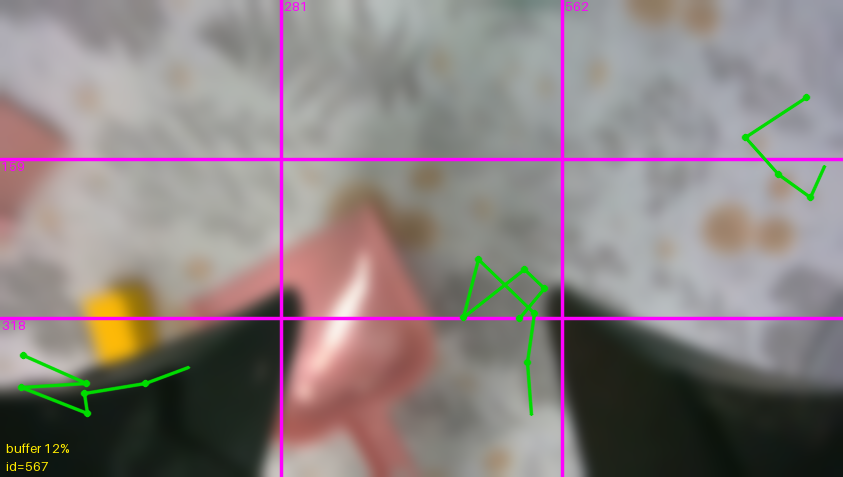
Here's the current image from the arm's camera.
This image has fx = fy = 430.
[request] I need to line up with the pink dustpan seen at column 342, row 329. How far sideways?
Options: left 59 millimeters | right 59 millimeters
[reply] left 59 millimeters
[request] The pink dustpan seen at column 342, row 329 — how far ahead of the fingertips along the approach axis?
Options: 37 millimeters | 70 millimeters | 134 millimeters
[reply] 70 millimeters
